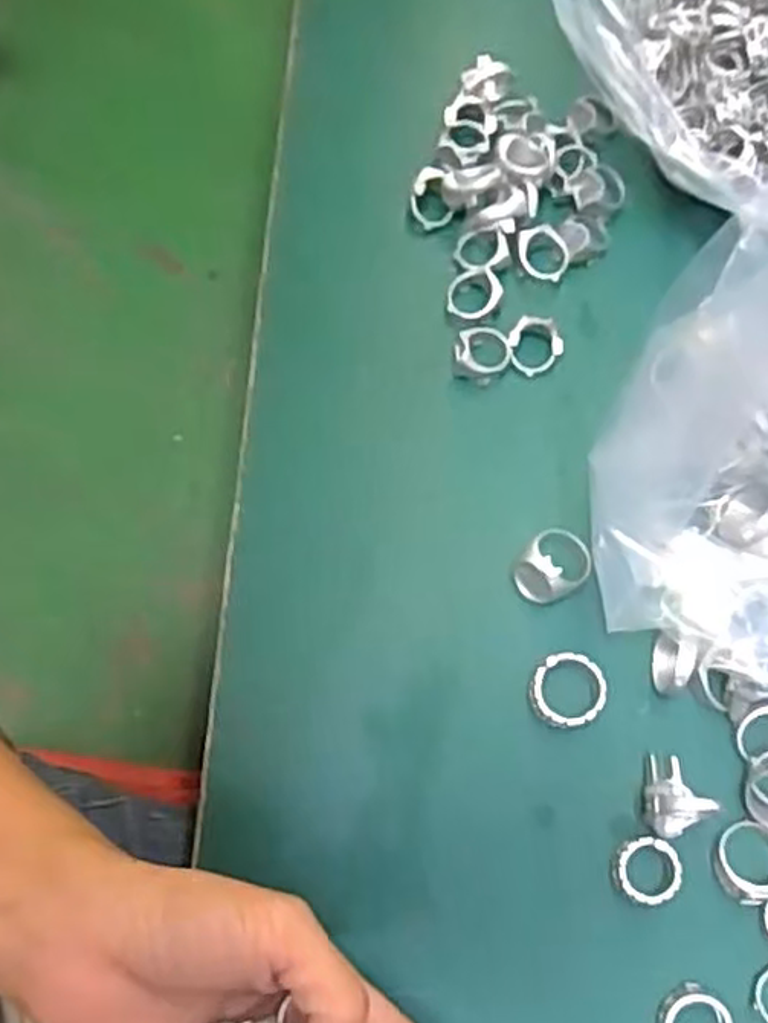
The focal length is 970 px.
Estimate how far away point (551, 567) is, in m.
0.35
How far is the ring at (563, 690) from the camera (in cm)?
35.1
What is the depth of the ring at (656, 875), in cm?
33.6
